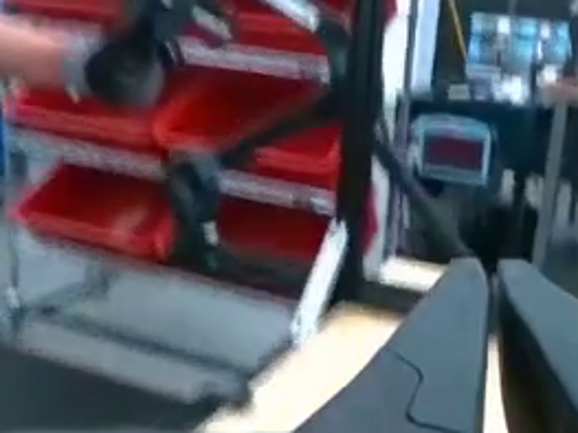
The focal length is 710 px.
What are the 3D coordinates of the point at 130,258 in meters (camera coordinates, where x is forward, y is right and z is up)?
(2.453, -0.496, -0.132)

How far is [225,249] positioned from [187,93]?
1286 mm

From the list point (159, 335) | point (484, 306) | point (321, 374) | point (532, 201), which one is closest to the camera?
point (484, 306)

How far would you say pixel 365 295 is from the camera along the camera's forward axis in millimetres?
964

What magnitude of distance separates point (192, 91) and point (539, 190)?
165.3 centimetres

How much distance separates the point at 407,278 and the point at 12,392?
1813 millimetres

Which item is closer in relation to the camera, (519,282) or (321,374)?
(519,282)

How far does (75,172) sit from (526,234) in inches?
75.13

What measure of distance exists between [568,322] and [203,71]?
2231mm

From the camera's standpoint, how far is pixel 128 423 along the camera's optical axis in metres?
2.320

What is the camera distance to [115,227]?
249.8cm

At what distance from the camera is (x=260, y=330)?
2868mm

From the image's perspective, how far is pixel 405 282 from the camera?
3.224 ft

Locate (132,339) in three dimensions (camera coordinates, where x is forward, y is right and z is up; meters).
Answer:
(2.781, -0.550, -0.446)

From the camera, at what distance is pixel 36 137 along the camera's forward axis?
8.196 ft

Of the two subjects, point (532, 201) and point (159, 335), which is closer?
point (159, 335)

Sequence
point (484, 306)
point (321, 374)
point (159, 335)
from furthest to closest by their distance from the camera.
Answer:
point (159, 335) → point (321, 374) → point (484, 306)

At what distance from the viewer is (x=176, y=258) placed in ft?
3.493

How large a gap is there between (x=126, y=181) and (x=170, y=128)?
0.434 meters

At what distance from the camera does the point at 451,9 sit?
393.4 cm

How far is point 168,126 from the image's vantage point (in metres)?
2.193

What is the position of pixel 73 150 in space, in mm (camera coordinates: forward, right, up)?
(2436, -674, 216)

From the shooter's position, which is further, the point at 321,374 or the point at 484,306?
the point at 321,374
